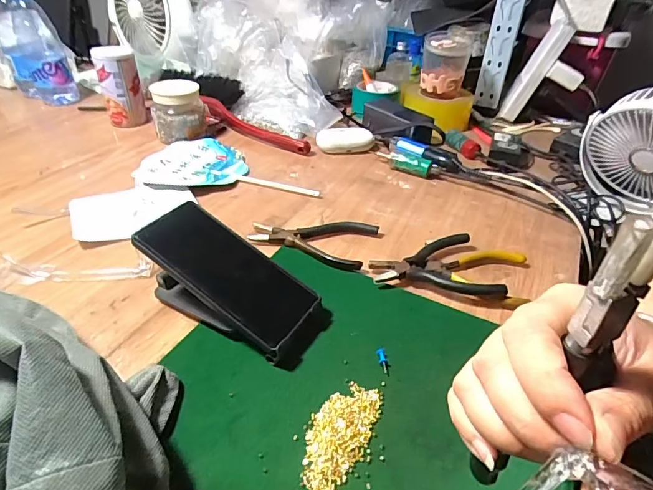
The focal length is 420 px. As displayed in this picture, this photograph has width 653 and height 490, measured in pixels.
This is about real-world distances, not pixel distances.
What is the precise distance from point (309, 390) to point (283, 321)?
6.0cm

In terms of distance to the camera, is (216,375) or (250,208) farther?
(250,208)

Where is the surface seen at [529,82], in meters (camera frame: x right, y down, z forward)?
(0.376, -0.300, 0.769)

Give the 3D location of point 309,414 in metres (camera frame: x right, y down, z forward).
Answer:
(-0.013, 0.128, 0.314)

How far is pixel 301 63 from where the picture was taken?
2.195 feet

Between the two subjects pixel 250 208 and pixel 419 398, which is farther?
pixel 250 208

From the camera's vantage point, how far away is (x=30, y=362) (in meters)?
0.203

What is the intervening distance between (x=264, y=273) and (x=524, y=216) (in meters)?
0.366

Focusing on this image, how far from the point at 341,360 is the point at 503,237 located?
280mm

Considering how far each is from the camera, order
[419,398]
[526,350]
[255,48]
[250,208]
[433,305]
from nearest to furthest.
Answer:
[526,350], [419,398], [433,305], [250,208], [255,48]

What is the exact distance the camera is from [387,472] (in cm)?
28.3

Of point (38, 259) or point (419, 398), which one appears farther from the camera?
point (38, 259)

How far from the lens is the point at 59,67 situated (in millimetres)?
777

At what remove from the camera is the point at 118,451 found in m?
0.204

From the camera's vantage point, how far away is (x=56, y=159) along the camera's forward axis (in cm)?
63.4

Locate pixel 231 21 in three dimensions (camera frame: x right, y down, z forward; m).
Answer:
(-0.183, -0.431, 0.802)

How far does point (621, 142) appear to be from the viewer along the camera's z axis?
51.1cm

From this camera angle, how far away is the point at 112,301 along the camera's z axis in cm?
40.3

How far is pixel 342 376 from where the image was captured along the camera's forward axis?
342mm

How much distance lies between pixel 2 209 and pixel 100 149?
187 millimetres

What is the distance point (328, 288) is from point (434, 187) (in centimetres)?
26.5

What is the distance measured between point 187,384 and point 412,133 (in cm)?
50.9

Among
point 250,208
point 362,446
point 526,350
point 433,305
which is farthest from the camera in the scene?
point 250,208
